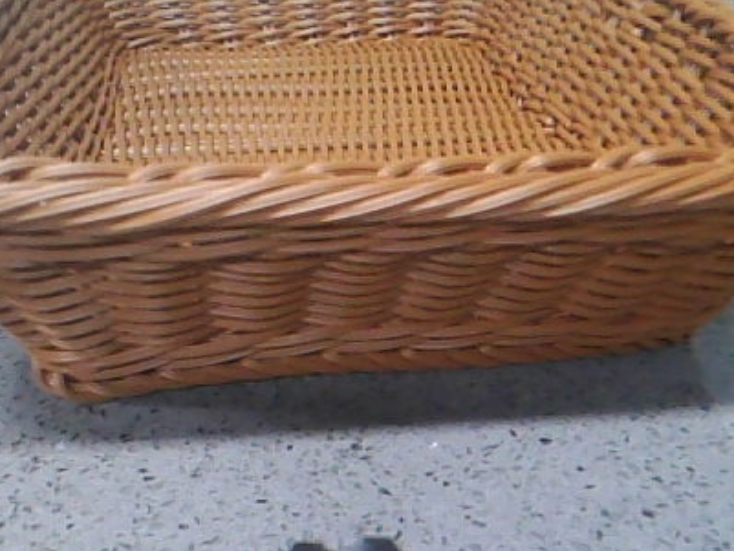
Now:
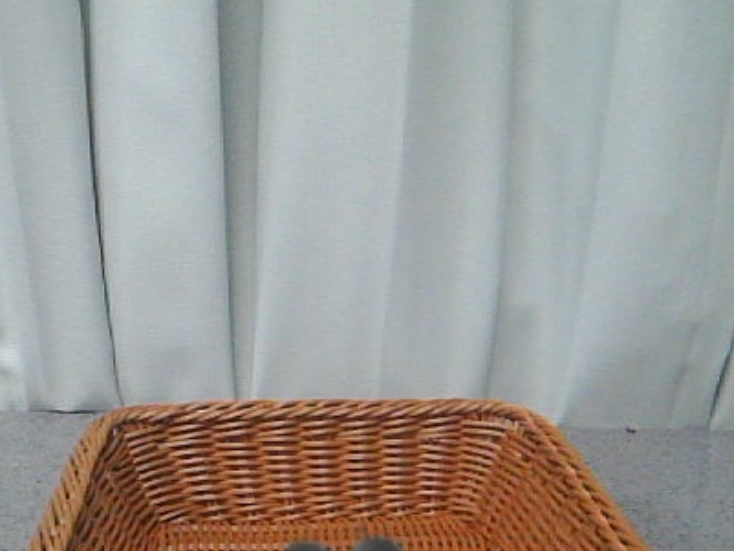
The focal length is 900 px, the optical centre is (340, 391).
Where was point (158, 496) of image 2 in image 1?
[123, 21]
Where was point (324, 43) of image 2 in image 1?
out of view
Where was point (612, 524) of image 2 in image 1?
out of view
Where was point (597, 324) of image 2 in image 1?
out of view
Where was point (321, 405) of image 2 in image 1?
out of view
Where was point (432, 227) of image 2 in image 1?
out of view
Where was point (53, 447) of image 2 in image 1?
hidden
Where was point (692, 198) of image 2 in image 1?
out of view
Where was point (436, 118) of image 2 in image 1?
out of view
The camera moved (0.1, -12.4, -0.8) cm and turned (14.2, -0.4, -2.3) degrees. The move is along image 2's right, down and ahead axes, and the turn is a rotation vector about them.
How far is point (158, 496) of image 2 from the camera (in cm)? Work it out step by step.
In image 1: (123, 21)
Lens distortion: small
With the camera's turn undone = (123, 21) rotated by (-14.2, 0.4, 2.3) degrees = (154, 255)
Shift in y = 255 - 496 = -241 px
Pixels from centre = 255 - 391 = -136 px
Depth = (focal length · move down - pixels from centre · move ahead) / shift = (900 · (-12.4) - (-136) · (-0.8)) / (-241) = (-11160 - 108.8) / (-241) = -11268.8 / (-241) = 46.8 cm
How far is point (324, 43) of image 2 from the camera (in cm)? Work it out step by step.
In image 1: out of view, so can't triangulate
Depth ≈ 54.6 cm
